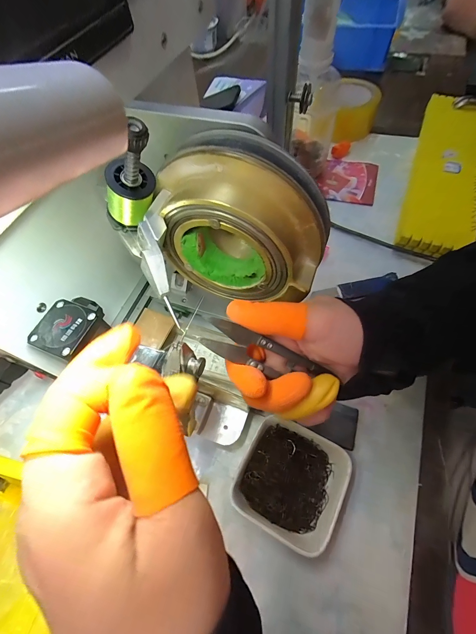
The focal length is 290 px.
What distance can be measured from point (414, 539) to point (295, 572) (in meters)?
0.098

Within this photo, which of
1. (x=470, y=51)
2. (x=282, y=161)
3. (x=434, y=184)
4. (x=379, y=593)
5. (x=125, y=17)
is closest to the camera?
(x=282, y=161)

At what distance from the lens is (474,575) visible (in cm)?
18.1

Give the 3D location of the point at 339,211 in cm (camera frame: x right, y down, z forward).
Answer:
(14.2, -14.7, 40.3)

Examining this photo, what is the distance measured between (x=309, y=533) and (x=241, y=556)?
5.9cm

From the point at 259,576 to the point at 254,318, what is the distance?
0.702ft

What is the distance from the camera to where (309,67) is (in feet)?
1.100

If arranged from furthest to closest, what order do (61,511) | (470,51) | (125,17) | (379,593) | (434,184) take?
(470,51) > (434,184) > (379,593) > (125,17) > (61,511)

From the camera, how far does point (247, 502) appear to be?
0.748ft

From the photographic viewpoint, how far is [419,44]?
58.8 centimetres

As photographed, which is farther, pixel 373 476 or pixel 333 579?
pixel 373 476

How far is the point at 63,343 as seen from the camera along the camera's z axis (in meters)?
0.212

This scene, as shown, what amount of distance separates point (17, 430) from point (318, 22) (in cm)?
53.3

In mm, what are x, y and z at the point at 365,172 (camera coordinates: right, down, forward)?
(193, -218, 436)

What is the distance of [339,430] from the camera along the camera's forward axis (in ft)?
0.876

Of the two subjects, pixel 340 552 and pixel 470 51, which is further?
pixel 470 51

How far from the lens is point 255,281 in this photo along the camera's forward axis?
0.670 ft

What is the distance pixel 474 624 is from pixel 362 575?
0.069m

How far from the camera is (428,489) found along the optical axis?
246mm

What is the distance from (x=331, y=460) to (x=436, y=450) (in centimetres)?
9.3

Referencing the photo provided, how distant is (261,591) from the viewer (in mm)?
222

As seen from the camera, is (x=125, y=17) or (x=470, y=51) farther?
(x=470, y=51)

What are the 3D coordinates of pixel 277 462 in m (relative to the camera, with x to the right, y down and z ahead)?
(0.034, 0.125, 0.247)
